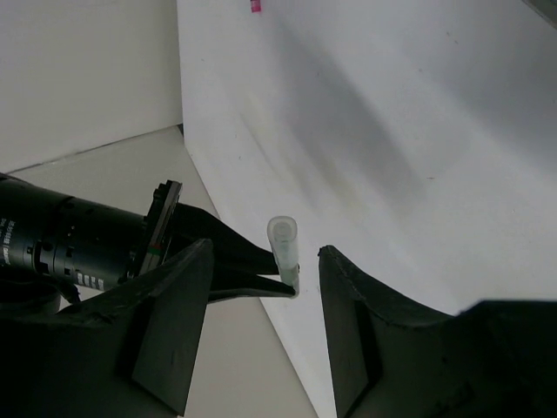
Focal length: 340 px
Q: Which is more close to camera, pixel (317, 393) or pixel (449, 298)?
(A) pixel (317, 393)
(B) pixel (449, 298)
A: (B)
Q: Find the depth of pixel (506, 152).
(A) 8 inches
(B) 12 inches
(C) 5 inches
A: (A)
Q: How far does pixel (362, 273) lie from the point of view of this shot?
(A) 3 inches
(B) 4 inches
A: (B)
Q: Need to know the nearer one: pixel (512, 218) or pixel (106, 49).
(A) pixel (106, 49)
(B) pixel (512, 218)
A: (B)
Q: Tell me how far into the scene pixel (301, 276) sits, measured from the camera.
(A) 9 inches
(B) 20 inches
(C) 13 inches
(D) 31 inches
A: (B)
Q: Using depth, how far is pixel (301, 276) from pixel (106, 49)?
(A) 12 inches
(B) 23 inches
(C) 8 inches
(D) 16 inches
A: (B)
